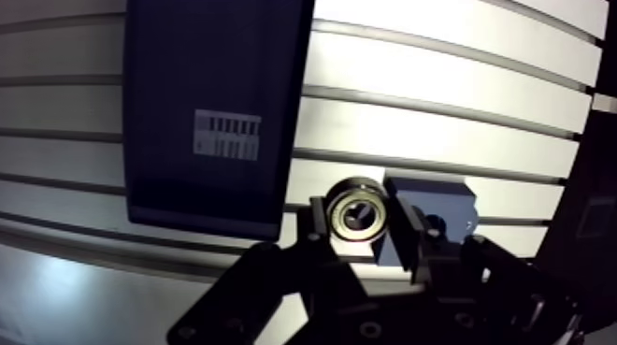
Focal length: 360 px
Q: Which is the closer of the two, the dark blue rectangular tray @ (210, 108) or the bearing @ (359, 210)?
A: the bearing
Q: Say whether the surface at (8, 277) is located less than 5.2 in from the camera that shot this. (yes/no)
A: no
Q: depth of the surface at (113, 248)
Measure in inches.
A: 12 in
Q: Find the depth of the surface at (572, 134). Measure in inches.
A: 12 in
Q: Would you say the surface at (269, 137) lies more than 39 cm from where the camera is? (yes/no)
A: no
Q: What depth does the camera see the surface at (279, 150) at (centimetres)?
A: 27 cm
